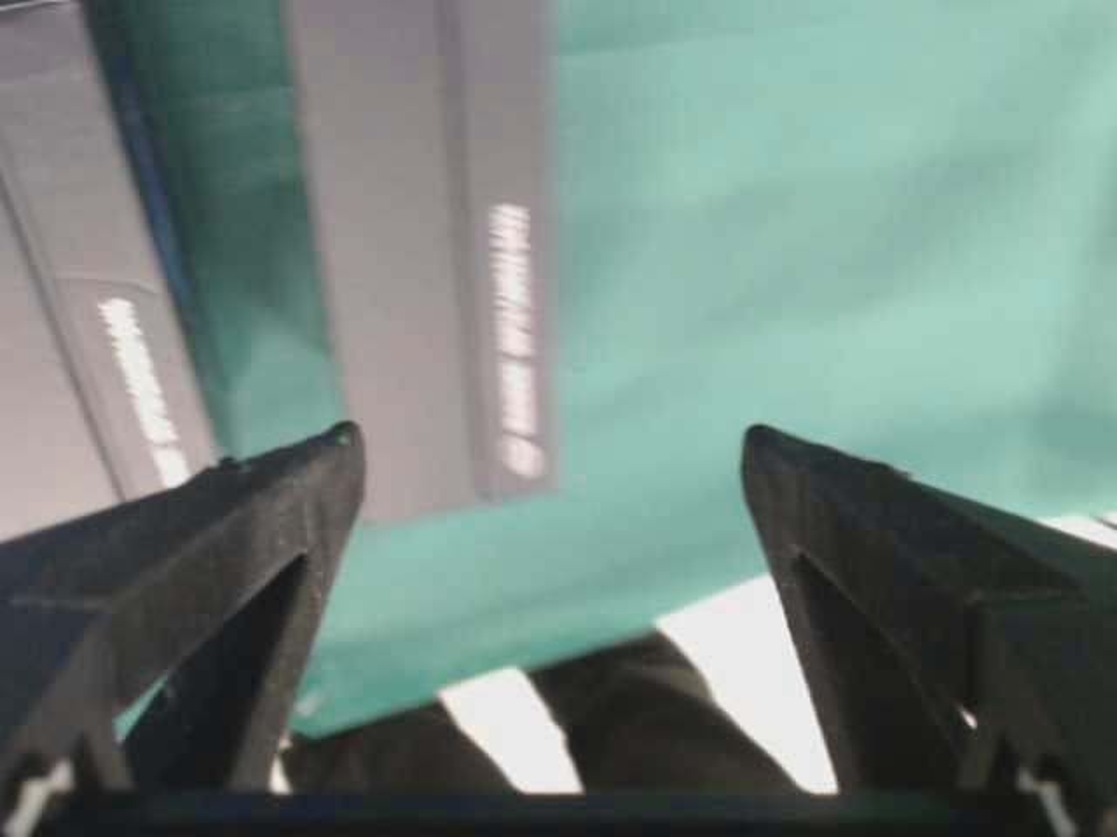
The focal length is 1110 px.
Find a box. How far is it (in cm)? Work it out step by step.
Location: (437, 262)
Endpoints: (322, 263), (545, 253)
Apparent size = sqrt((545 - 322)**2 + (263 - 253)**2) = 223 px
True size ~ 5.0 cm
Distance = focal length * true size / apparent size = 1110 * 5.0 / 223 = 24.9 cm
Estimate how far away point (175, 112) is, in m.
0.291
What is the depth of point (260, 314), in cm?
32.9
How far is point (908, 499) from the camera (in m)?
0.122
